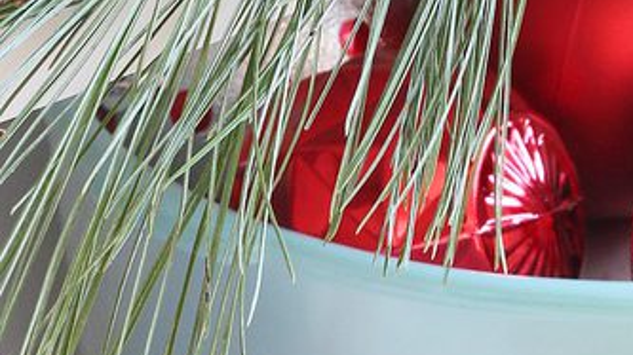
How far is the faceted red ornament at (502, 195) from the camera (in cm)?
96.0
